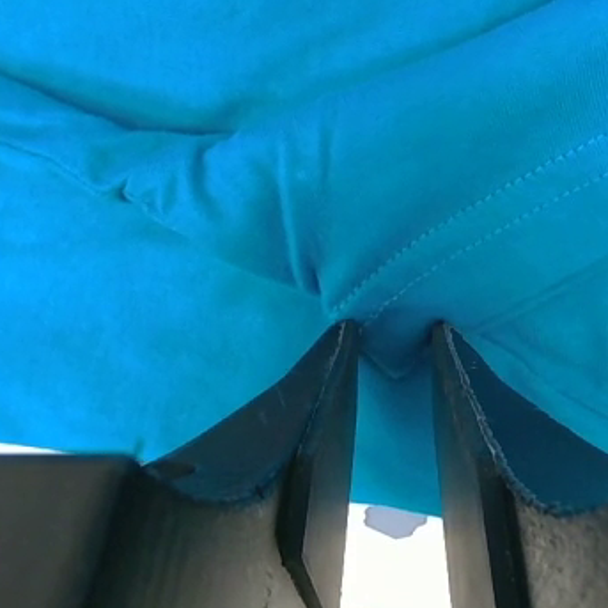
### How long is a straight line from the fingertips to the cloth at (385,36)? Use mm.
63 mm.

